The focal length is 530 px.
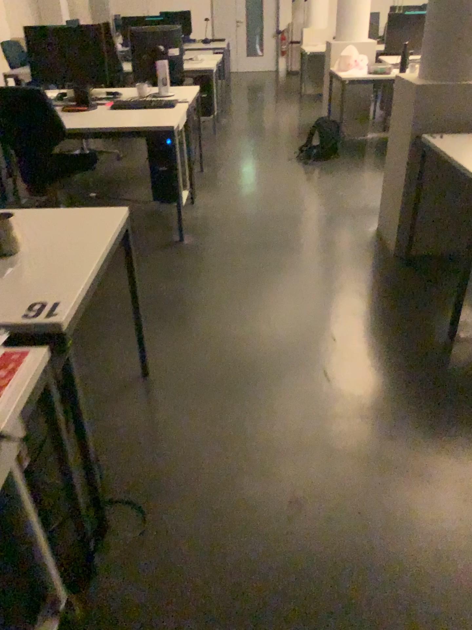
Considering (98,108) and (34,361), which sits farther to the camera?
(98,108)

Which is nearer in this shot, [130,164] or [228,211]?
[228,211]

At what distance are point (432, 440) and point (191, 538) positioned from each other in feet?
2.97

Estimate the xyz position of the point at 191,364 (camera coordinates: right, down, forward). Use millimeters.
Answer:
(-188, 243, 2279)

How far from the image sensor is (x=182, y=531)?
1.56 m

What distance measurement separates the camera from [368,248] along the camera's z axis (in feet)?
10.9

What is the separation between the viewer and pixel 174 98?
3.75m

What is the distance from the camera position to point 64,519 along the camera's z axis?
1497mm

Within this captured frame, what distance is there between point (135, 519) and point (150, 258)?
194 cm

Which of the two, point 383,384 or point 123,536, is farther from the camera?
point 383,384

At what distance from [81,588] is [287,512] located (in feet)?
2.04

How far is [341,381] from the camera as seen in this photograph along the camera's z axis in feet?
7.10

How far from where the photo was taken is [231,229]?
3.65 metres

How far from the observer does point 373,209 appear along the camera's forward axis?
3.96m

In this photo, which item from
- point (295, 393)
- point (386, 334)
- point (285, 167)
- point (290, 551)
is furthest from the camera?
point (285, 167)

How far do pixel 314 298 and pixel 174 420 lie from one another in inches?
44.7

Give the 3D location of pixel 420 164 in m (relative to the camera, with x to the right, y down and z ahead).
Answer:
(1.05, -0.81, 2.97)

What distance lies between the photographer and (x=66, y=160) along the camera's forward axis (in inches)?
136

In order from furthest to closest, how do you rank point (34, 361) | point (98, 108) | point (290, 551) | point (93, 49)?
point (93, 49) > point (98, 108) > point (290, 551) > point (34, 361)

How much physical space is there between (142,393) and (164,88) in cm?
274

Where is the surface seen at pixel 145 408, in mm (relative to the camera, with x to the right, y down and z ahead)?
(-348, 388, 2033)

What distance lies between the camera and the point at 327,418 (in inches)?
77.8

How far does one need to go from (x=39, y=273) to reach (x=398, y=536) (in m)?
1.26
